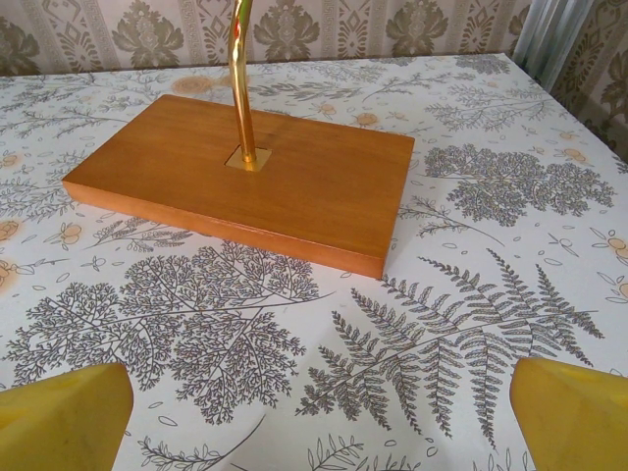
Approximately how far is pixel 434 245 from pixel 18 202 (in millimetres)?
275

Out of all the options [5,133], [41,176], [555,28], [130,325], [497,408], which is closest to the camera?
[497,408]

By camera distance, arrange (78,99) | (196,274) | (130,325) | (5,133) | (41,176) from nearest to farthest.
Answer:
(130,325) → (196,274) → (41,176) → (5,133) → (78,99)

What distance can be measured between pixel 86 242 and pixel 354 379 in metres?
0.178

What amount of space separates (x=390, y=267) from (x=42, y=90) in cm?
36.9

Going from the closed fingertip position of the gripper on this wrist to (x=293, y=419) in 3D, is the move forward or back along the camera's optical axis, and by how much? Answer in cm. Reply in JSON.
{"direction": "forward", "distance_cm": 7.1}

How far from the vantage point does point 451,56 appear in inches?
16.66

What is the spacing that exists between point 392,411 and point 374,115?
0.249 meters

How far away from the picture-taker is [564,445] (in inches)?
2.98

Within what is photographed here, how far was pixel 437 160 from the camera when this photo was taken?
11.48 inches

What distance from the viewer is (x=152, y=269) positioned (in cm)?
21.9

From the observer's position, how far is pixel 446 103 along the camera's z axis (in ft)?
1.153

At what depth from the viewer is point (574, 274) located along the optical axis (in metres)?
0.219

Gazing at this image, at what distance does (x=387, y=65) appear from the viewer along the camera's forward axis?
0.406 m

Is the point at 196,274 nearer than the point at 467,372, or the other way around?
the point at 467,372

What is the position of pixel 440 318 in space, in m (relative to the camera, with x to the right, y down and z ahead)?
(0.064, 0.043, 0.199)

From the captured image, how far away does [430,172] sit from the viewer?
0.282 m

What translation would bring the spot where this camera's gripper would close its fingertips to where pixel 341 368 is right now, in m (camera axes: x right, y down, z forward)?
(0.011, 0.027, 0.087)

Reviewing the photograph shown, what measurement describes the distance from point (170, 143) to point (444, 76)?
0.919 feet

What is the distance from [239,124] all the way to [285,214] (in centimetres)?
6.6

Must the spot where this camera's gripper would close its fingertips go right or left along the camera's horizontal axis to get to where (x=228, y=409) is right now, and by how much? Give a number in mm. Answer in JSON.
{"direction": "left", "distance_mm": 40}

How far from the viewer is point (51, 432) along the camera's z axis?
68 millimetres

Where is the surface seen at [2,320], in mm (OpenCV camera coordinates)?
(-162, 44, 195)

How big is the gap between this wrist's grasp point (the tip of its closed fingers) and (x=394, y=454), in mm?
88

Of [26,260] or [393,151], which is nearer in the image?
[26,260]

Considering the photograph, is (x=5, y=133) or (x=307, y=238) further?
(x=5, y=133)

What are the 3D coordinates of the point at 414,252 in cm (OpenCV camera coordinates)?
(5.8, 1.0, 22.9)
